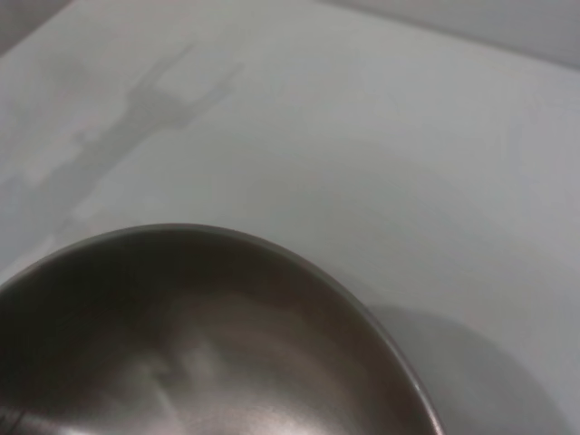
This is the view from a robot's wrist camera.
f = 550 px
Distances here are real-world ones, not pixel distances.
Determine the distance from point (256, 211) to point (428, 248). Around 0.120 metres
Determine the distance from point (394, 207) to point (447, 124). Around 0.074 metres
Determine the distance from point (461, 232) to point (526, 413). Around 0.106 metres
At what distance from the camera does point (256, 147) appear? Around 0.411 metres
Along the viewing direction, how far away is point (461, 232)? Around 0.328 metres
